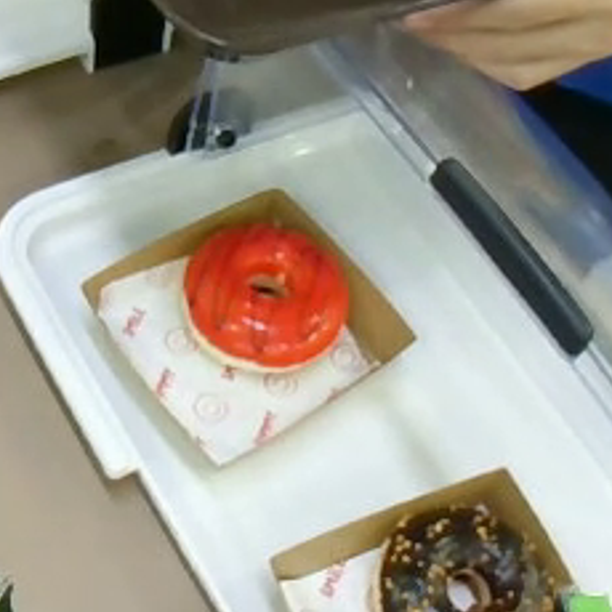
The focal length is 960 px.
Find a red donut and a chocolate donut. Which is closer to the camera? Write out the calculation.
Red donut: at (267, 291), depth ~ 52.6 cm
Chocolate donut: at (461, 581), depth ~ 46.5 cm
Compare the depths: 46.5 < 52.6
Answer: chocolate donut
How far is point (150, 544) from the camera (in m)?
0.480
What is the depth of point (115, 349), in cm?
52.0
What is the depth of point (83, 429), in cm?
47.8
